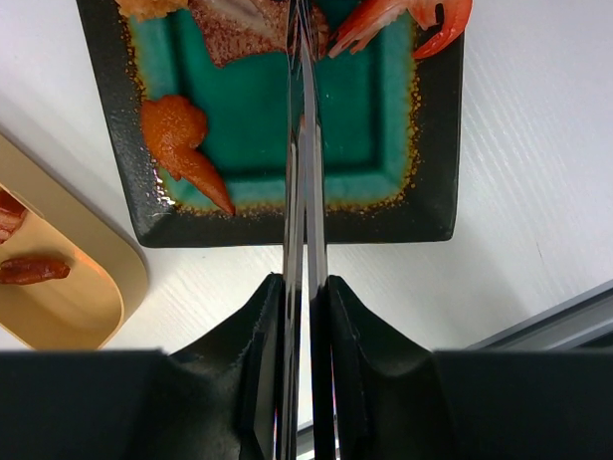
Measured from the camera, pixel (127,164) is 0.246 m away.
The 3D distance between pixel (283,387) and pixel (128,192) comes to 0.195 m.
Between pixel (128,192) and pixel (47,242), the greater distance from the camera belongs to pixel (47,242).
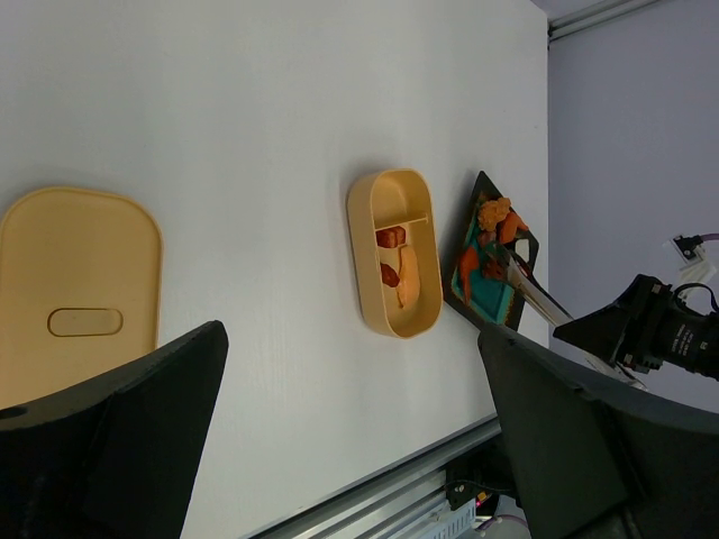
Measured from the camera, pixel (369,226) is 0.455 m away.
The 3D distance between pixel (369,226) and pixel (208,517) comes to 0.308 m.
Between pixel (539,422) and pixel (335,168), the greater distance from the camera belongs to pixel (335,168).
